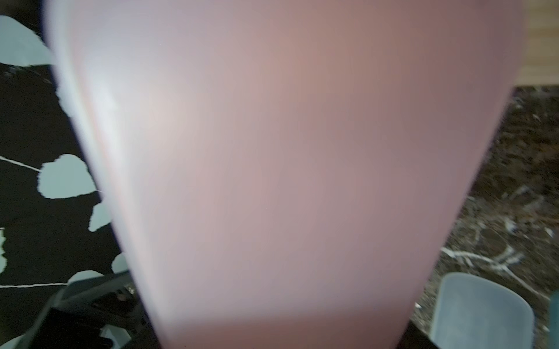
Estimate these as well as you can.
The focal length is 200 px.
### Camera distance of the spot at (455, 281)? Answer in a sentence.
From where the picture was taken, the spot at (455, 281) is about 9.6in away.

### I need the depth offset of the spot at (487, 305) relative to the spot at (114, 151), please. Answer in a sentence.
The distance from the camera to the spot at (487, 305) minus the distance to the spot at (114, 151) comes out to 6.3in.

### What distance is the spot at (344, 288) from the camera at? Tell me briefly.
The spot at (344, 288) sits 2.4in from the camera.

